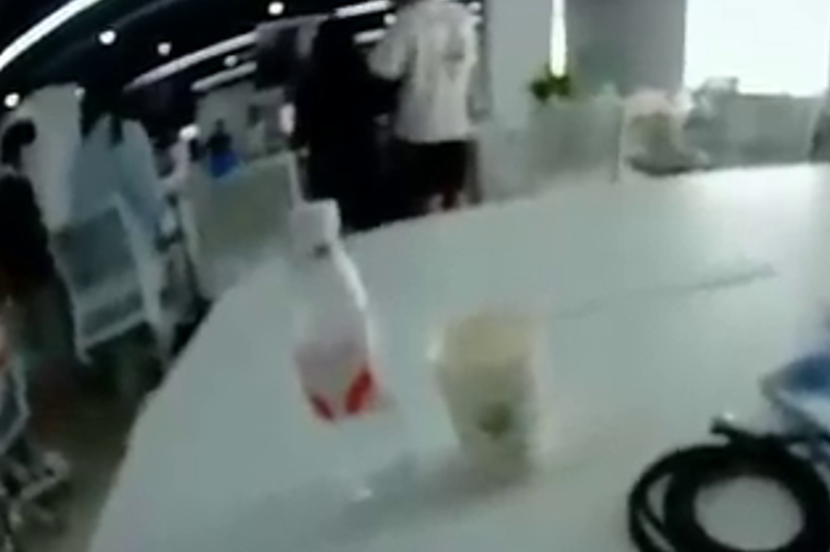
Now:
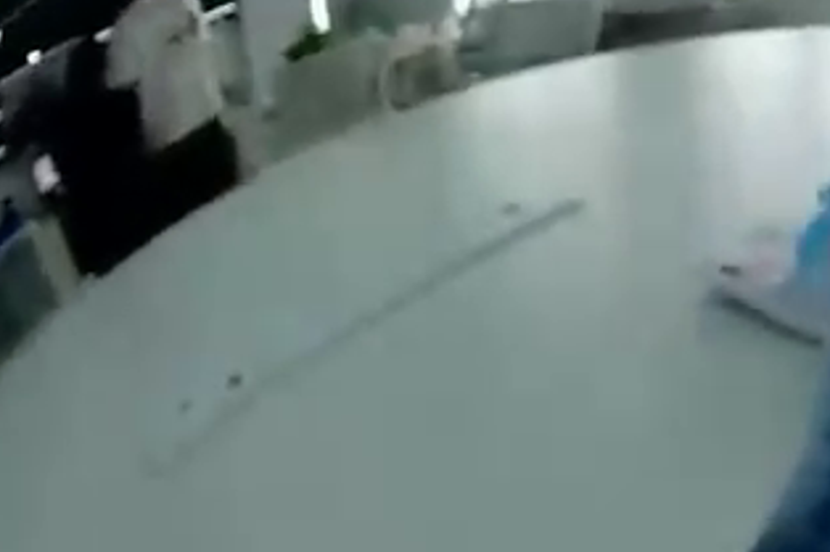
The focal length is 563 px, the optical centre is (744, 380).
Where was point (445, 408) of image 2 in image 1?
[697, 334]
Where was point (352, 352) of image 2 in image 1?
[649, 308]
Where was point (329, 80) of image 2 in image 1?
[567, 122]
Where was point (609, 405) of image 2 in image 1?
[766, 347]
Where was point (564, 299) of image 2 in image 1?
[756, 311]
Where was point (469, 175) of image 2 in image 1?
[709, 241]
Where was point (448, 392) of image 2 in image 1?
[699, 330]
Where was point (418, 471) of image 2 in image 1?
[683, 350]
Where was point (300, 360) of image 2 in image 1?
[617, 304]
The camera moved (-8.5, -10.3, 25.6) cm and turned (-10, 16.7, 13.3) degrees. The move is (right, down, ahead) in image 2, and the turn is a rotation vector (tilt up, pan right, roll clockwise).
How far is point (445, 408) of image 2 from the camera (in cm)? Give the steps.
Match in image 1: (697, 334)
Lens distortion: too large to triangulate
Depth by eye ≈ 18.1 cm
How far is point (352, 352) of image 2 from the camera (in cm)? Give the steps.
Match in image 1: (649, 308)
Lens distortion: too large to triangulate
Depth by eye ≈ 20.6 cm
